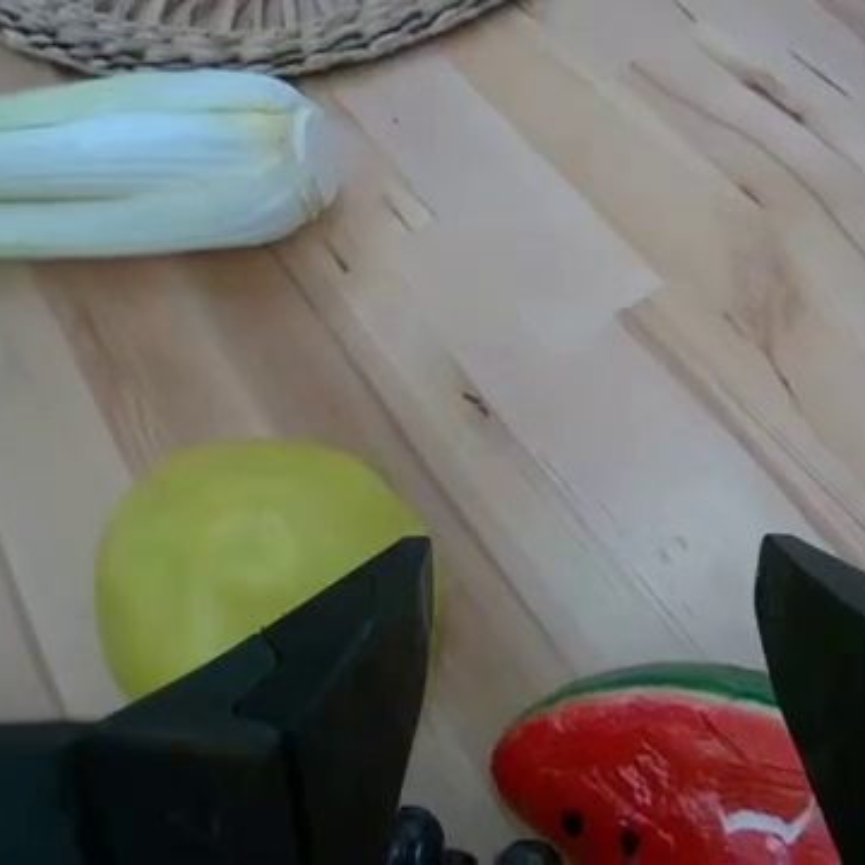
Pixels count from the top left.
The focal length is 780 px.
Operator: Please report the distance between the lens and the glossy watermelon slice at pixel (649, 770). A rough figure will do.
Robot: roughly 0.17 m
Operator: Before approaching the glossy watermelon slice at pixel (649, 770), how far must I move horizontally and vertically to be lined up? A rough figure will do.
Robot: right: 0.02 m and down: 0.07 m
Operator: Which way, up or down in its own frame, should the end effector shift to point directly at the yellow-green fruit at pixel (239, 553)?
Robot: down
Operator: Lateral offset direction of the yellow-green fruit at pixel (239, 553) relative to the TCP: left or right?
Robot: left
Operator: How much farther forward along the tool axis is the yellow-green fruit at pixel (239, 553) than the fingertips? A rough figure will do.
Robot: roughly 0.04 m
